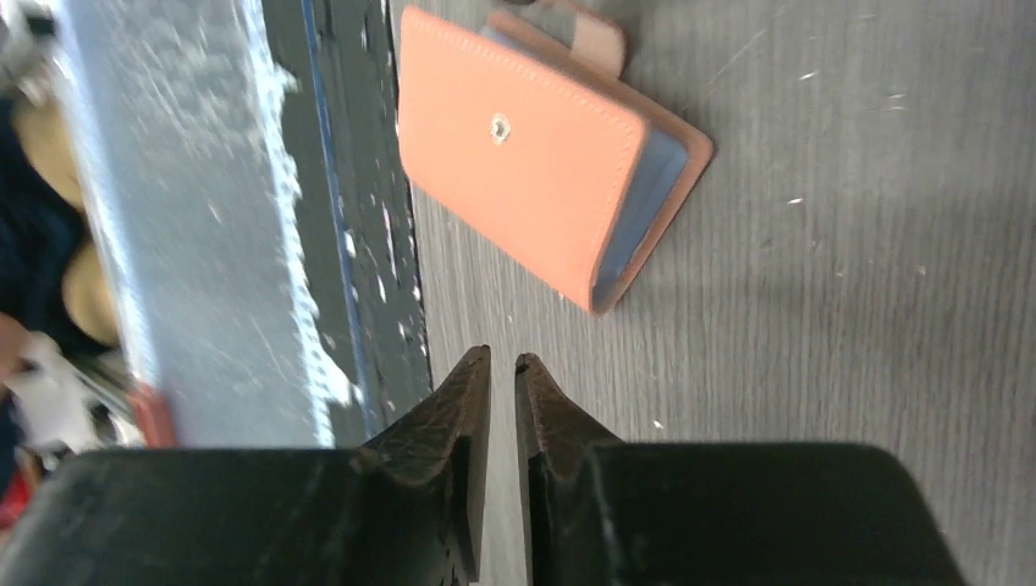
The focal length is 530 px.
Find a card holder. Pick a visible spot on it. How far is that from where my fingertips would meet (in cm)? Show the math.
Where the fingertips would meet: pixel (500, 363), depth ≈ 14.9 cm
Card holder: pixel (562, 164), depth ≈ 16.3 cm
Ahead = object depth - fingertip depth = 16.3 - 14.9 = 1.4 cm
Right of the fingertips ≈ 1.9 cm
Down from the fingertips ≈ -6.0 cm
Total distance = √(ahead² + right² + down²) = √(1.4² + 1.9² + (-6.0)²) = 6.4 cm
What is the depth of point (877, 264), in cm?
14.6
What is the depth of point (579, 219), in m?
0.17
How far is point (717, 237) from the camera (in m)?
0.17
